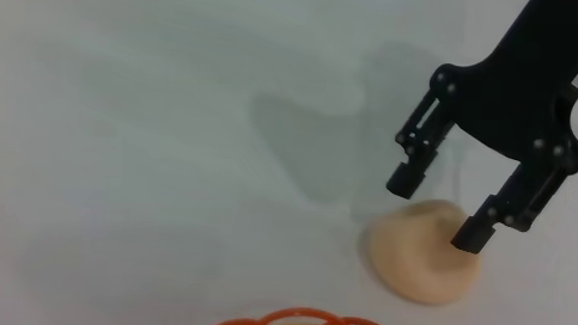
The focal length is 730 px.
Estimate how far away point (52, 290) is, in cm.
35.8
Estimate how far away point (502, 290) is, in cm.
42.7
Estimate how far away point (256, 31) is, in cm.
58.5
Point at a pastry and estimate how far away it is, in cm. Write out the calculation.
Position in the image: (423, 250)
Edge pixels: (403, 208), (441, 305)
Span in pixels = √((441 − 403)² + (305 − 208)²) = 104 px
Actual span ≈ 5.6 cm
Depth = focal length × actual span / span in pixels = 730 × 5.6 / 104 = 39.3 cm
